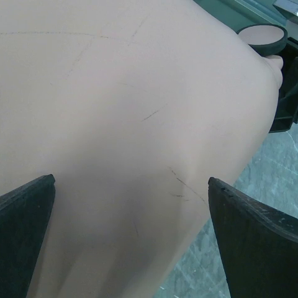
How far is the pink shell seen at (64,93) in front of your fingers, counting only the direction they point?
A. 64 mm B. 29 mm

A

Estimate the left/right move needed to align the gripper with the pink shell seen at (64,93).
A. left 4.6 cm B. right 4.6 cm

A

